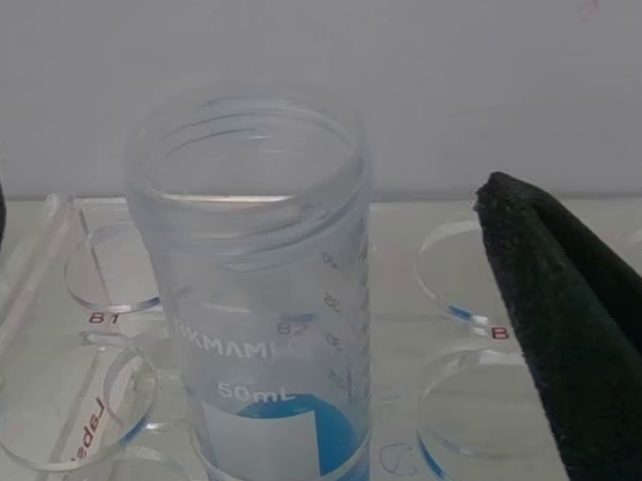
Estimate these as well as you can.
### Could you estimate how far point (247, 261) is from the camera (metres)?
Roughly 0.085 metres

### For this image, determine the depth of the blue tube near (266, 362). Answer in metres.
Roughly 0.096 metres

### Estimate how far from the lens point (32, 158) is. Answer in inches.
Roughly 11.5 inches

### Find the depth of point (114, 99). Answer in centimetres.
Roughly 27.0 centimetres

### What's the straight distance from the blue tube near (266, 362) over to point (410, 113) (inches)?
Roughly 7.2 inches

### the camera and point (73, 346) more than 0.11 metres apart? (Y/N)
Y

